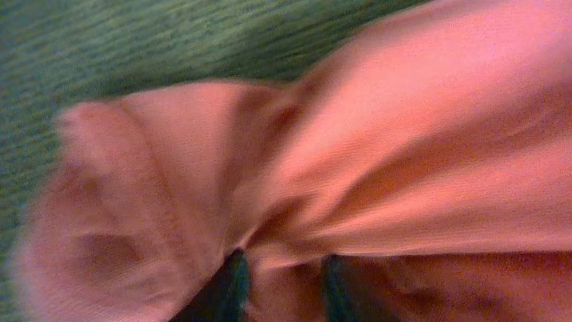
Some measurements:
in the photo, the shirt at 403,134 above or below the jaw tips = Above.
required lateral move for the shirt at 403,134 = Right.
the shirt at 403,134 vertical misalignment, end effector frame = Up 1.6 inches.
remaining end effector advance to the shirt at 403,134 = 0.6 inches.
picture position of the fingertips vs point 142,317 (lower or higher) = Higher.
